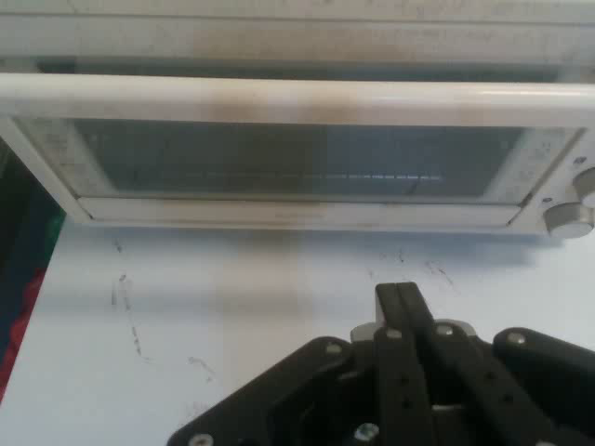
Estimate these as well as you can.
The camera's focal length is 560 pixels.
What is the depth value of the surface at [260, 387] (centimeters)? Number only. 11.8
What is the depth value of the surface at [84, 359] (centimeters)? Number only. 51.1
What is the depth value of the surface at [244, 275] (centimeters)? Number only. 55.0
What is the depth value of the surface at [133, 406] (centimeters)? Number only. 49.2
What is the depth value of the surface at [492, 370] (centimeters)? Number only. 11.6
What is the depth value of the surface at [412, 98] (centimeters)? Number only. 28.4
